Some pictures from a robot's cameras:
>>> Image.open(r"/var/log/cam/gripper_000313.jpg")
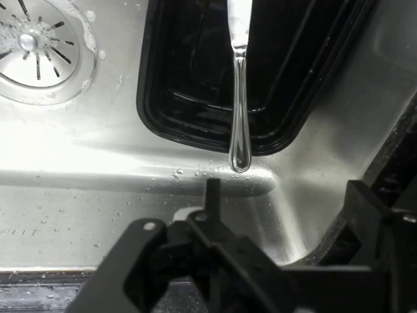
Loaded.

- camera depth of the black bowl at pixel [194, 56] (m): 0.293
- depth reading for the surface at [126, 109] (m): 0.327
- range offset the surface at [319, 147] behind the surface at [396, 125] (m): 0.103
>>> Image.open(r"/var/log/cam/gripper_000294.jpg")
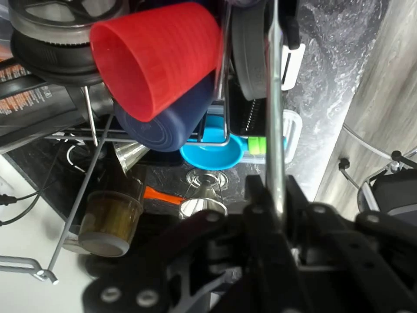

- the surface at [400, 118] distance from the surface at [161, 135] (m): 1.782
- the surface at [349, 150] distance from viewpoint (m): 1.973
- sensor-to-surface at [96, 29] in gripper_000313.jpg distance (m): 0.287
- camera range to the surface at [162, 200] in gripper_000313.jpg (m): 0.347
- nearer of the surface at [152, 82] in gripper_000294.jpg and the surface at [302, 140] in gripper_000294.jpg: surface at [152, 82] in gripper_000294.jpg
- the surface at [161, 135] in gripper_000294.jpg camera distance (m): 0.336
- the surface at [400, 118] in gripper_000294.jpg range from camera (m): 1.726
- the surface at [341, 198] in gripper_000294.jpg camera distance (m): 2.377
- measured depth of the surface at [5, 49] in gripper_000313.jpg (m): 0.293
